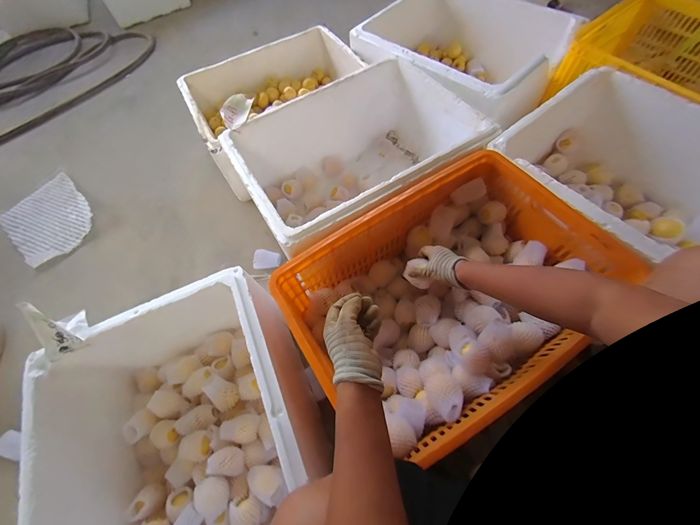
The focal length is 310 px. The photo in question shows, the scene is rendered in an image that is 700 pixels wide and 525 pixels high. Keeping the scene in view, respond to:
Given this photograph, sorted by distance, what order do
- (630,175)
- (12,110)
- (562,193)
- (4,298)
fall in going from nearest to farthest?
(562,193), (630,175), (4,298), (12,110)

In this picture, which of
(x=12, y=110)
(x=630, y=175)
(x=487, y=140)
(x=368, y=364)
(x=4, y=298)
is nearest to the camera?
(x=368, y=364)

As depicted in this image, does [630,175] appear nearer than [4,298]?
Yes

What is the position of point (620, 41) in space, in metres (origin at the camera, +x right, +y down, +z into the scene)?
(0.995, -0.811, 1.124)

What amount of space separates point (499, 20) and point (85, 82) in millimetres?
1930

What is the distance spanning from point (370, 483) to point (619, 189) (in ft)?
3.557

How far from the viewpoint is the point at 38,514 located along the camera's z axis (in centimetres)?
48.3

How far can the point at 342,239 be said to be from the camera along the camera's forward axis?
0.647 m

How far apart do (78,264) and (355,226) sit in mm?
1022

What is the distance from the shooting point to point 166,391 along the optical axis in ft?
2.374

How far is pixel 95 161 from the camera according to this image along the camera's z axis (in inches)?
50.07

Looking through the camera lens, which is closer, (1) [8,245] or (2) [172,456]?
(2) [172,456]

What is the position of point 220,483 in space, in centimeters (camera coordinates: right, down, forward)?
(-25.9, 44.1, 61.0)

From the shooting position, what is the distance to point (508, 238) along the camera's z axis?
0.792m

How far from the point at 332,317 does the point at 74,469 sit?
0.573 m

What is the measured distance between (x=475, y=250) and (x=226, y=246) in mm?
738

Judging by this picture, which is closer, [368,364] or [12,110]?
[368,364]

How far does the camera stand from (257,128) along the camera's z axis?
851mm

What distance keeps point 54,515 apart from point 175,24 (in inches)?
93.73

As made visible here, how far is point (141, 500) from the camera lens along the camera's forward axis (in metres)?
0.599

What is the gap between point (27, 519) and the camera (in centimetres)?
47.2

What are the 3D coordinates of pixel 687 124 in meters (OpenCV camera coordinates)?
(0.834, -0.341, 0.756)

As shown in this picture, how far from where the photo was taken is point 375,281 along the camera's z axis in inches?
31.99
